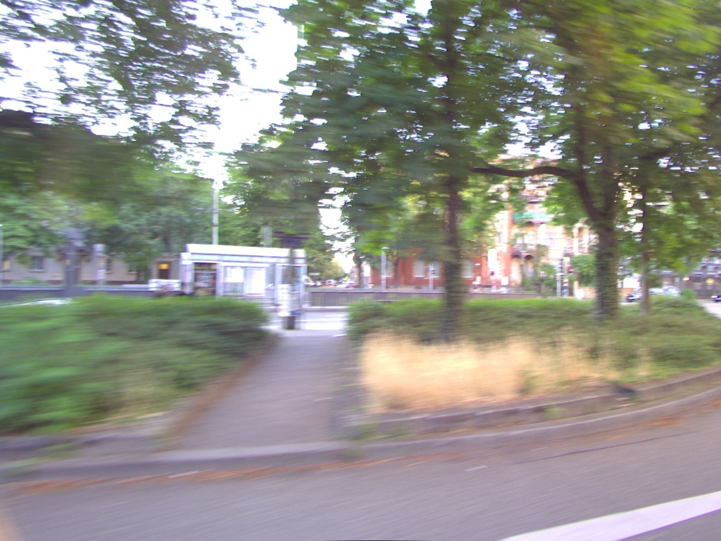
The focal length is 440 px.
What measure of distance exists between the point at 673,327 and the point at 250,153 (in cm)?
910

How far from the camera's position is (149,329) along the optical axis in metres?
7.01

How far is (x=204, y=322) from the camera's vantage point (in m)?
7.43

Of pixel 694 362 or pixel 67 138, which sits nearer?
pixel 694 362

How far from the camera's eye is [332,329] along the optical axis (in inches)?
468

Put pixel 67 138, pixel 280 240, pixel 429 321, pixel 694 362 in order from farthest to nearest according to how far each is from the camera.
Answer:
pixel 280 240 → pixel 429 321 → pixel 67 138 → pixel 694 362

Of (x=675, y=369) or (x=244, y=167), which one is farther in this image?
(x=675, y=369)

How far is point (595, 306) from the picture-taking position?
36.7 ft

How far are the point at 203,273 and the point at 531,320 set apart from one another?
49.4 ft

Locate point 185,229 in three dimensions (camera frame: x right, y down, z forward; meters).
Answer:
(-15.71, -3.54, 40.66)

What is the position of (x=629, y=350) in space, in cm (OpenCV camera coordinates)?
(440, 126, 707)

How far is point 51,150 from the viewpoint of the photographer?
28.3 feet

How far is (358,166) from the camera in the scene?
22.1ft

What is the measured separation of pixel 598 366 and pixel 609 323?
11.9 ft

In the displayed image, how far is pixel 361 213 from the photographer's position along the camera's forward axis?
600 cm

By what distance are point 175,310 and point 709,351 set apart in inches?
396

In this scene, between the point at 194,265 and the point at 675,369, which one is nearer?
the point at 675,369

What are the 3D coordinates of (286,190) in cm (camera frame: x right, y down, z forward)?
(-92, -96, 557)

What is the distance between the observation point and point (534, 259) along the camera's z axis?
54.5 metres

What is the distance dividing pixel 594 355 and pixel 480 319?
2.87 meters

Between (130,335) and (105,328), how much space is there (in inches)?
17.5

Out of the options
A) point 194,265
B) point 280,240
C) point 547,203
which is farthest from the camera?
point 194,265

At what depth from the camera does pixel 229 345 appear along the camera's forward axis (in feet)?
23.4
